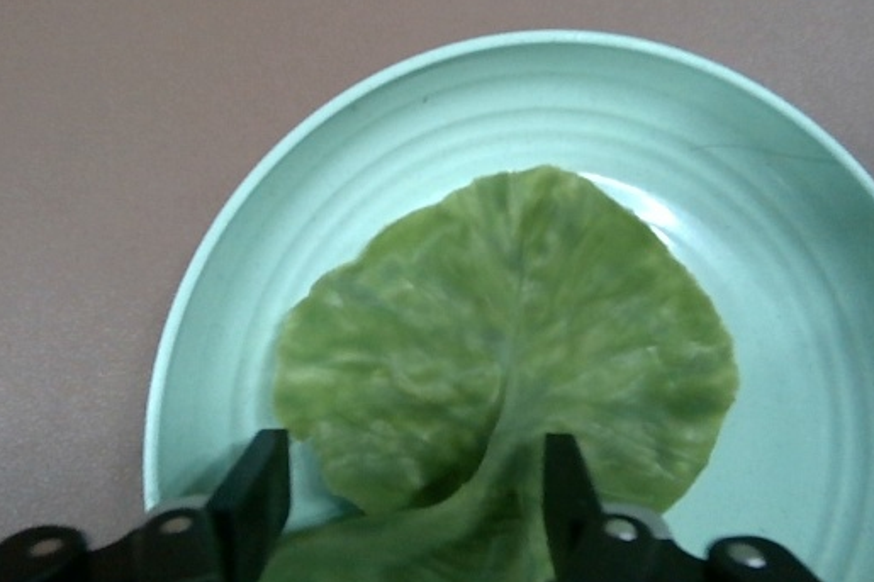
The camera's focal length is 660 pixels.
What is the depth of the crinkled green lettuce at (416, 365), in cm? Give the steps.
Actual size ≈ 8.1 cm
Endpoints: (339, 266), (542, 528)
Size in the image = √((542 - 339)² + (528 - 266)²) = 331 px
Depth = focal length × actual size / size in the image = 660 × 8.1 / 331 = 16.2 cm
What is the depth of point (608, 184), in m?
0.183
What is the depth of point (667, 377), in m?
0.172
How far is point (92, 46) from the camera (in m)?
0.187
